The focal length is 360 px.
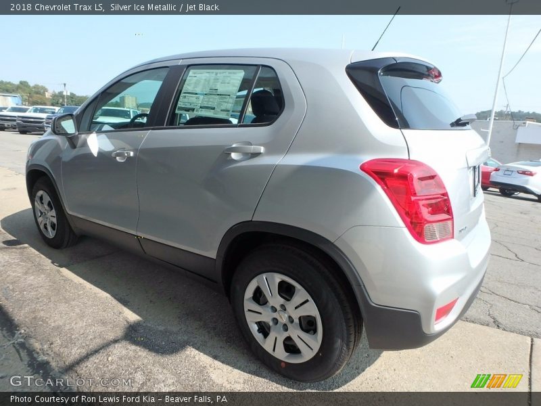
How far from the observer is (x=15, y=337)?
7.84ft

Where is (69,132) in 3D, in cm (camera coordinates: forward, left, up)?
(327, 182, 63)

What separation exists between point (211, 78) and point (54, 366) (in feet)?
6.74

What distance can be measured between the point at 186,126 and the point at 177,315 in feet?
4.64

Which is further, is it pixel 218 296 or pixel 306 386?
pixel 218 296

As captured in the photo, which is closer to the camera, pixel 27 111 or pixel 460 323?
pixel 460 323

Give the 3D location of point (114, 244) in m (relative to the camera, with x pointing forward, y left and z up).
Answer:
(3.14, 1.36, -0.36)

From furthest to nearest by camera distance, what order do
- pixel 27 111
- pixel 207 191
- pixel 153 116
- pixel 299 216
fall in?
pixel 27 111 → pixel 153 116 → pixel 207 191 → pixel 299 216

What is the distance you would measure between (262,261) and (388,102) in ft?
3.54

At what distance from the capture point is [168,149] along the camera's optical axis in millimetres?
2469

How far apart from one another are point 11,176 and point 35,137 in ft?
50.7

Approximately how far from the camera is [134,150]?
2680 millimetres

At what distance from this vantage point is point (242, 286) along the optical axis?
85.9 inches

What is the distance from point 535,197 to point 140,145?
48.9 ft

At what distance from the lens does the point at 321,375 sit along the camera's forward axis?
6.55ft

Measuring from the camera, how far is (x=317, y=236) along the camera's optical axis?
1797mm

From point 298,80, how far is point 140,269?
2484mm

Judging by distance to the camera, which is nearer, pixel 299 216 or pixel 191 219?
pixel 299 216

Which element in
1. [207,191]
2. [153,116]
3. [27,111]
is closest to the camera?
[207,191]

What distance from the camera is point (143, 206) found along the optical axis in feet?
8.73

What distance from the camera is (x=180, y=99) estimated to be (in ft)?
8.53

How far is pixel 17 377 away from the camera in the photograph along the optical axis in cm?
206

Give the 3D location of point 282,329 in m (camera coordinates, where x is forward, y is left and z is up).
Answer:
(2.07, -0.07, -0.72)
